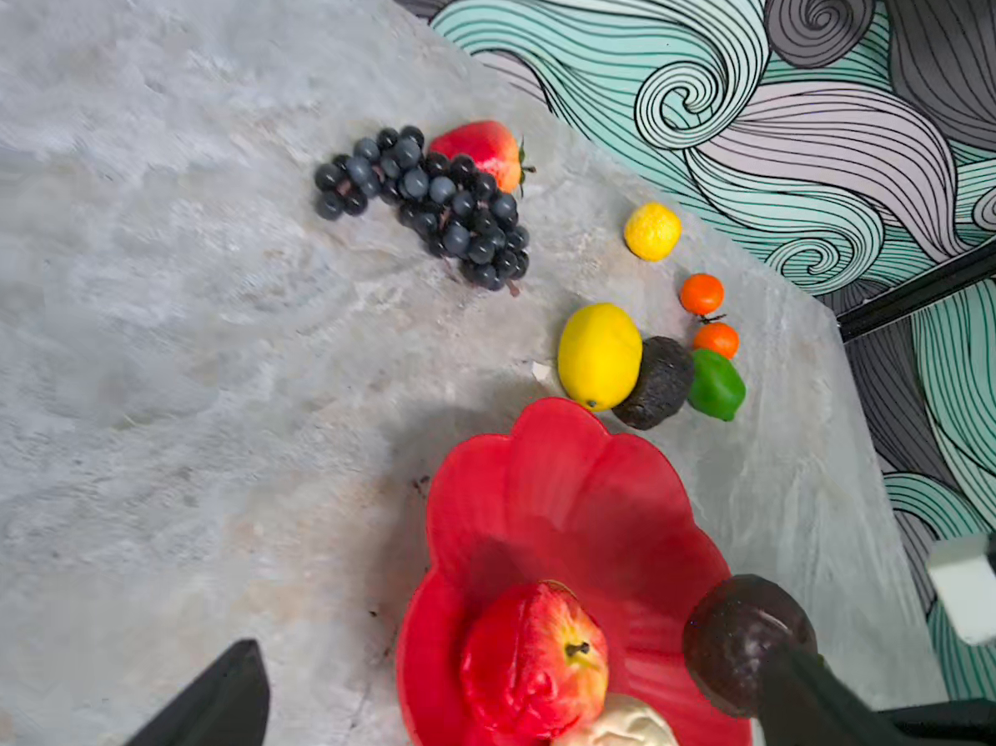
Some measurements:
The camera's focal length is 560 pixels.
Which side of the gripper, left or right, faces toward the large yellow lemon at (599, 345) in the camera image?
right

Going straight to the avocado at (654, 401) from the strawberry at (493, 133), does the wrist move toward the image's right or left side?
right

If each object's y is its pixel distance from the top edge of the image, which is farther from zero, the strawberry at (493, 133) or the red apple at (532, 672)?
the red apple

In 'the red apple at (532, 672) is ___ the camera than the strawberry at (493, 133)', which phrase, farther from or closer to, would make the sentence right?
closer to

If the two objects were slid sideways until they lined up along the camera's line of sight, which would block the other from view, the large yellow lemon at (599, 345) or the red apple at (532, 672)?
the red apple

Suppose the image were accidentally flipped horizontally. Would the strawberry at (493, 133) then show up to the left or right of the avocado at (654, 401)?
right

